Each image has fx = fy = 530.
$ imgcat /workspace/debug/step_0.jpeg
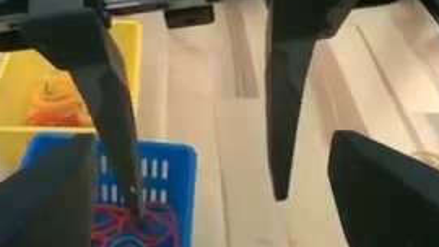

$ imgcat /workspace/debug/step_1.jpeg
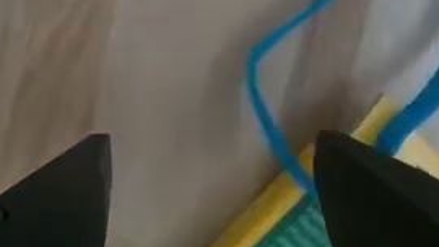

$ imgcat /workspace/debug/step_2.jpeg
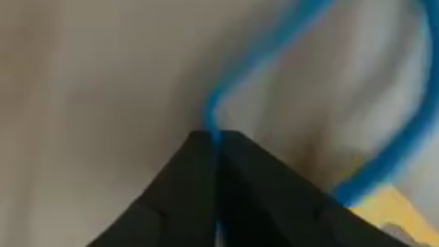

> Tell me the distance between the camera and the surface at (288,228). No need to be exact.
From where the picture was taken, the surface at (288,228) is about 3 inches away.
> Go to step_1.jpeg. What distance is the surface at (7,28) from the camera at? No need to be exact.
The distance from the camera to the surface at (7,28) comes out to 4 inches.
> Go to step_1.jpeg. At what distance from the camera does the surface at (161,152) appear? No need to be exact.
The surface at (161,152) is at a depth of 5 inches.
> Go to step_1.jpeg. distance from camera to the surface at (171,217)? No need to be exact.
The range from the camera to the surface at (171,217) is 5 inches.
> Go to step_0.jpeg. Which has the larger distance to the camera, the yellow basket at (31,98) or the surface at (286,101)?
When the yellow basket at (31,98) and the surface at (286,101) are compared by camera distance, the farther is the yellow basket at (31,98).
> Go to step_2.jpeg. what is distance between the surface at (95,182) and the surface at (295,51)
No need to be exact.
Straight-line distance, the surface at (95,182) to the surface at (295,51): 2 inches.
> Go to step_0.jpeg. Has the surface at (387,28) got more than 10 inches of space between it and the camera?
yes
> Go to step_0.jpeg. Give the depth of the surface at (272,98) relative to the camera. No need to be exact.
The range from the camera to the surface at (272,98) is 7 inches.
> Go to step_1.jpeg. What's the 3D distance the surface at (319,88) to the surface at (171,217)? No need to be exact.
The vector from the surface at (319,88) to the surface at (171,217) has a length of 2 inches.
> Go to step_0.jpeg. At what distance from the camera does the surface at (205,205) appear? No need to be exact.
Relative to the camera, the surface at (205,205) sits at a depth of 16 inches.
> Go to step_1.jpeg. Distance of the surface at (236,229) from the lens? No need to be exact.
The distance between the lens and the surface at (236,229) is 5 inches.
